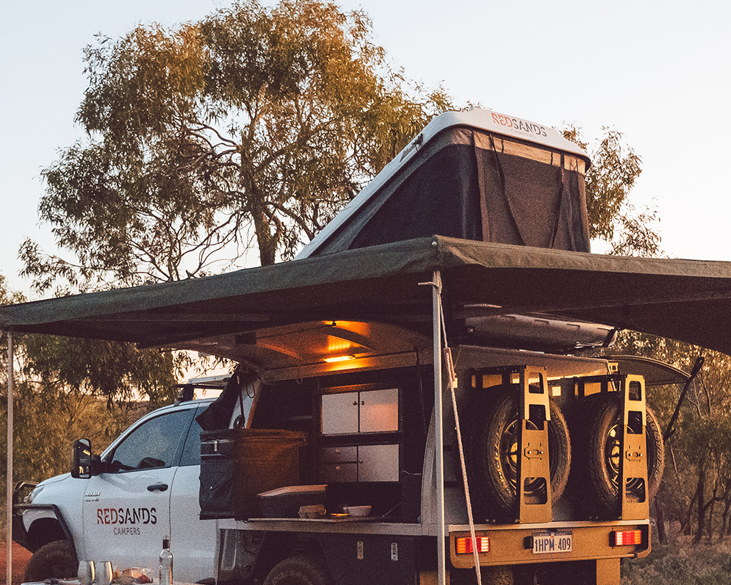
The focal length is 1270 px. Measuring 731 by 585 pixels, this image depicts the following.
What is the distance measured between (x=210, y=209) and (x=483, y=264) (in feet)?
41.1

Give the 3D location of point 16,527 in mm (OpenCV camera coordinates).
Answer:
(-3550, 2385, 12732)

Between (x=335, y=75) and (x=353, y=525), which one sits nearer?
(x=353, y=525)

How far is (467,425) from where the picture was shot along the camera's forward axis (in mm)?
7889

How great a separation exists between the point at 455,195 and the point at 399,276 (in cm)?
289

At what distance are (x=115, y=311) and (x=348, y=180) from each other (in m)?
10.1

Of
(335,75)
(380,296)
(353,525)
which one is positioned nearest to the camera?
(380,296)

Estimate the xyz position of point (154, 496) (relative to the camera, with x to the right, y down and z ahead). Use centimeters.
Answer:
(-175, 169, 1044)

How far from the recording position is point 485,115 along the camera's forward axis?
9.00 metres

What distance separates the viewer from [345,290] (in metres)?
6.58

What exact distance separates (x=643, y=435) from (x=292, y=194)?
9.50 metres

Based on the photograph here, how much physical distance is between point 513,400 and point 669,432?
231 cm

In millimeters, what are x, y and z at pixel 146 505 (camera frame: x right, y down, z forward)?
(-1829, 1776, 10476)

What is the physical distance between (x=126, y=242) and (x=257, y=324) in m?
9.47

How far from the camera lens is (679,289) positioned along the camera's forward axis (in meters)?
6.93

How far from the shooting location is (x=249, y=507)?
8.65 metres

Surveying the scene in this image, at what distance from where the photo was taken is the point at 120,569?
25.7 ft

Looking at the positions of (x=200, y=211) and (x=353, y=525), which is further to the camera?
(x=200, y=211)

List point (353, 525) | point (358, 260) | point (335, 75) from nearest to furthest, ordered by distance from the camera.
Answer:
point (358, 260), point (353, 525), point (335, 75)

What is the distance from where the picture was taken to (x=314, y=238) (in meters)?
10.1

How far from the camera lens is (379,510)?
27.6 ft

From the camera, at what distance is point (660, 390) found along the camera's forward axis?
77.9 ft

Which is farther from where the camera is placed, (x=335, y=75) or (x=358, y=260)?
(x=335, y=75)
